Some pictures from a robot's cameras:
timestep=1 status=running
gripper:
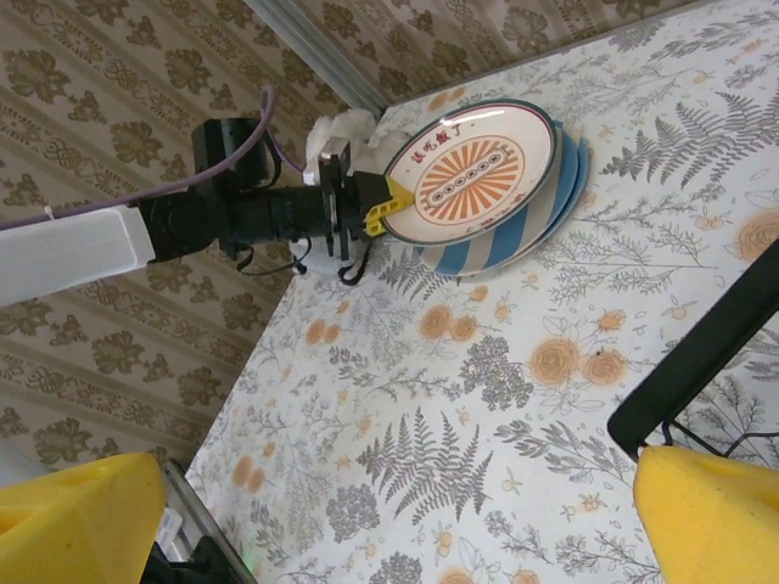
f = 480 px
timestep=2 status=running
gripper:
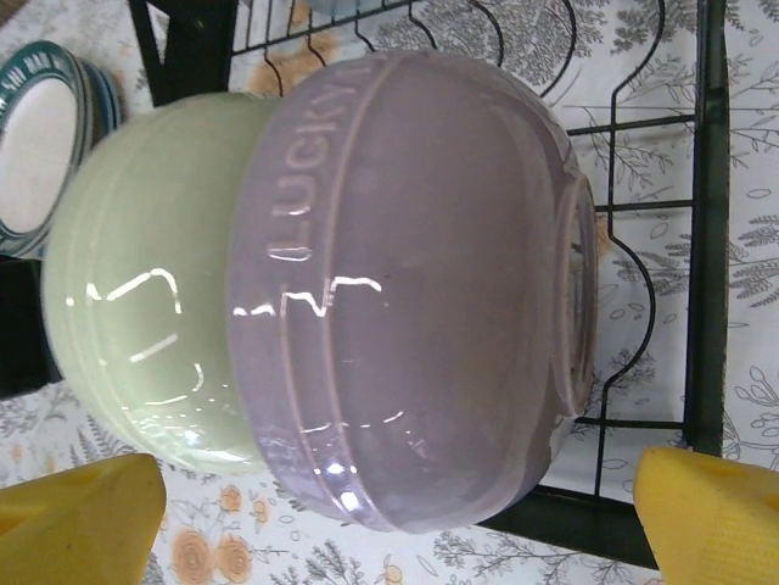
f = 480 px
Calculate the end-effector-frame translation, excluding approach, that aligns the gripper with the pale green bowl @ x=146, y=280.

7.0 centimetres to the left and 1.9 centimetres up

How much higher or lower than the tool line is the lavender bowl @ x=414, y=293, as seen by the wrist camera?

3.1 centimetres up

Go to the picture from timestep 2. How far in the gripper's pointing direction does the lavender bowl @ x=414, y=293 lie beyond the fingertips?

1.8 centimetres

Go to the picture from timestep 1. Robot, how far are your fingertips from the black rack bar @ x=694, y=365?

23.6 centimetres

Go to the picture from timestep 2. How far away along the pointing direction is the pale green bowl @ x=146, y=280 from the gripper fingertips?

5.2 centimetres

